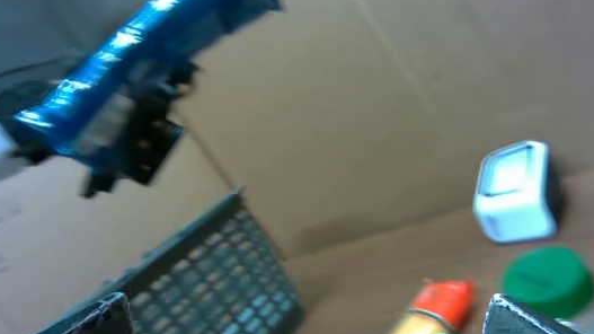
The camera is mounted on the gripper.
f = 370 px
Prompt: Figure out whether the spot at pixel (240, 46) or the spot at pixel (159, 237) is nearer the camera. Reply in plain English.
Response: The spot at pixel (240, 46) is the nearer one.

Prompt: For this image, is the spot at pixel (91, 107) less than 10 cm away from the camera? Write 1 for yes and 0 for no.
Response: 0

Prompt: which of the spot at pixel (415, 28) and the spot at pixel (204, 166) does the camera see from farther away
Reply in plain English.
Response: The spot at pixel (204, 166) lies farther out.

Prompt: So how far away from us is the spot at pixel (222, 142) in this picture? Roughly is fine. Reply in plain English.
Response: Approximately 109 cm.

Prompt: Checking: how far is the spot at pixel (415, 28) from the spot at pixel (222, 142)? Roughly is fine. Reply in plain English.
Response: roughly 66 cm

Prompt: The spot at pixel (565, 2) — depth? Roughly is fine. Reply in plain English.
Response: Approximately 46 cm.

